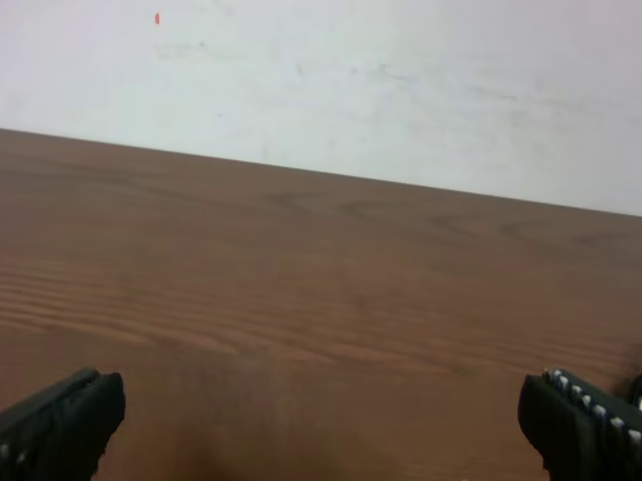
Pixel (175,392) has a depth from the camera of 28.2 centimeters.
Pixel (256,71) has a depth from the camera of 54.9 centimeters.
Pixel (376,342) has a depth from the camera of 34.5 centimeters.
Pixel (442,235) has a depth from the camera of 51.0 centimeters.
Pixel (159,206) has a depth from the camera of 47.7 centimeters.
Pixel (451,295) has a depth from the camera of 41.2 centimeters.
